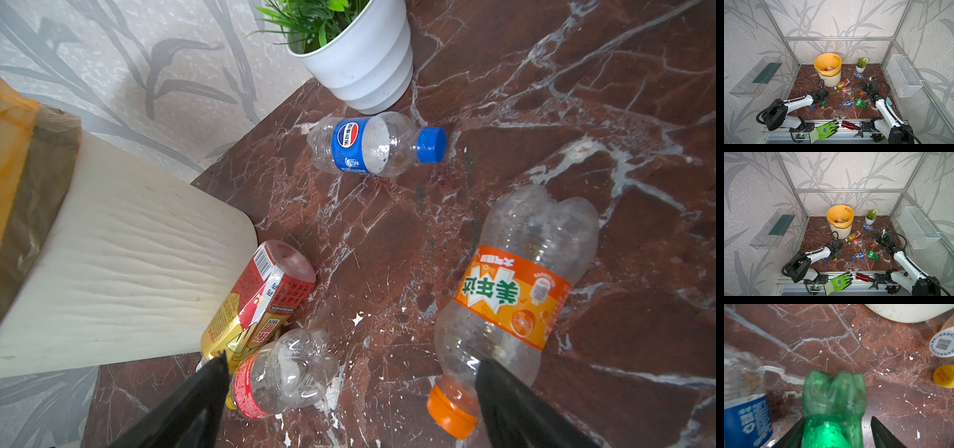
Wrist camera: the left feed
[request] what is distance of the orange-labelled bottle at pixel 511,295 to the camera
[reply] 14.8 cm
[request] Which of the red-labelled bottle at pixel 283,371 and the spot at 572,207 is at the front, depth-wise?
[reply] The spot at 572,207
[request] Report the depth value at the spot at 531,25.
[reply] 25.3 cm
[request] Estimate the camera's range to the spot at 254,140.
[reply] 49.2 cm
[request] How far is the spot at 232,424 from where the picture was taken?
[reply] 31.5 cm
[request] How far back from the lens is the spot at 418,283?
[reply] 24.0 cm
